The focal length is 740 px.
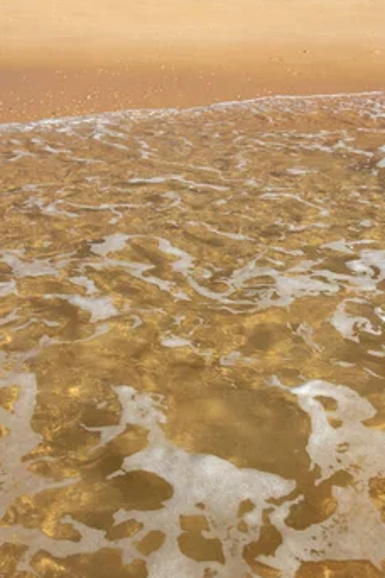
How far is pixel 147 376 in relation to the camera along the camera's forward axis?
2.31m

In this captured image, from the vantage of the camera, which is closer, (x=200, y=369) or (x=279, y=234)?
(x=200, y=369)

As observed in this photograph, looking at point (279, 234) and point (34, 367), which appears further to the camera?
point (279, 234)

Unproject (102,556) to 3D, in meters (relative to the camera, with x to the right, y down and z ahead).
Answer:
(-0.21, 0.60, 1.72)

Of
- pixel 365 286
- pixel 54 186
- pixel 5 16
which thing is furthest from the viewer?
pixel 5 16

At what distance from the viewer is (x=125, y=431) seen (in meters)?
2.09

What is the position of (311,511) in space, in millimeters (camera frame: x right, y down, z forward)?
(286, 532, 1856)

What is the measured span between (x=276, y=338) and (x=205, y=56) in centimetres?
502

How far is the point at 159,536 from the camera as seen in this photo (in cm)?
179

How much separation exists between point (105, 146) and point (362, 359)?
2706mm

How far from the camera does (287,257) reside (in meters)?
3.05

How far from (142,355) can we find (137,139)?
2650 mm

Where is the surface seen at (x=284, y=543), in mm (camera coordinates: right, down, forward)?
(211, 582, 1777)

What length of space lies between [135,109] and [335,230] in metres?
2.66

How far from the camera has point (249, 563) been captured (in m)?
1.72

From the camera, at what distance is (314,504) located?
1.87 metres

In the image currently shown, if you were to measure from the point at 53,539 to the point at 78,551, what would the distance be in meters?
0.07

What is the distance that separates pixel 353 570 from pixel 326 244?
1706 mm

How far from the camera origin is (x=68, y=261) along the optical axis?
9.98ft

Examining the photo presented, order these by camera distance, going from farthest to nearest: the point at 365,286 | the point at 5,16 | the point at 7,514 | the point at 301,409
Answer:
the point at 5,16
the point at 365,286
the point at 301,409
the point at 7,514

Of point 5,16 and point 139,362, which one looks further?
point 5,16

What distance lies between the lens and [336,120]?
5.20 metres

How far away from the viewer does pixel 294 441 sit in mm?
2066
